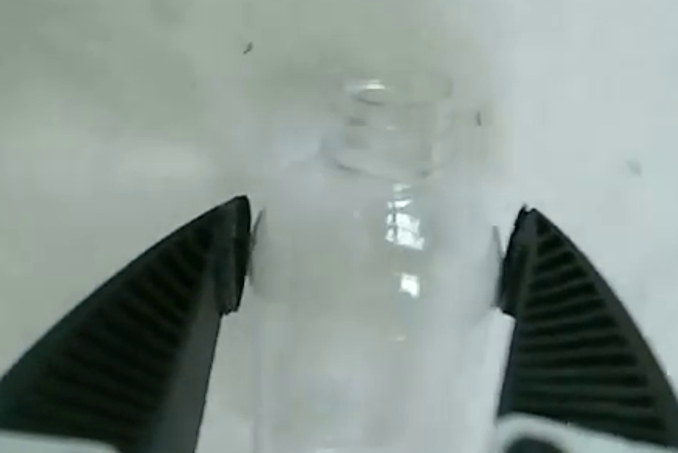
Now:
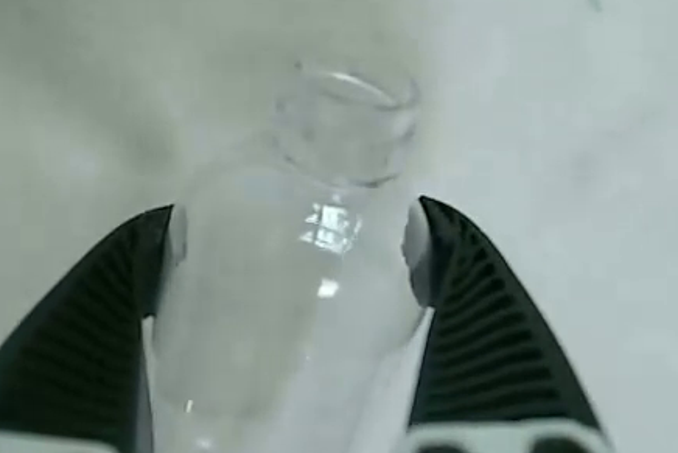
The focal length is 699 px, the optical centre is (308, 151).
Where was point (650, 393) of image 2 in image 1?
out of view
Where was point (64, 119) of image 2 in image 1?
hidden
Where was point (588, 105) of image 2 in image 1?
[644, 233]
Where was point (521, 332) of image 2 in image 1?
on the gripper
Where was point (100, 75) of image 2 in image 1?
hidden
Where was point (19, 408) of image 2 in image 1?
on the gripper
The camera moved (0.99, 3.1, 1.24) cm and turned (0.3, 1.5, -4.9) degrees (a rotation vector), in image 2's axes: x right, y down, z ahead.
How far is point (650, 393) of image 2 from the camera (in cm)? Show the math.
In image 1: out of view, so can't triangulate
Depth by eye ≈ 15.5 cm
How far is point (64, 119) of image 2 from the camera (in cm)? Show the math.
In image 1: hidden, so can't triangulate
Depth by eye ≈ 13.6 cm
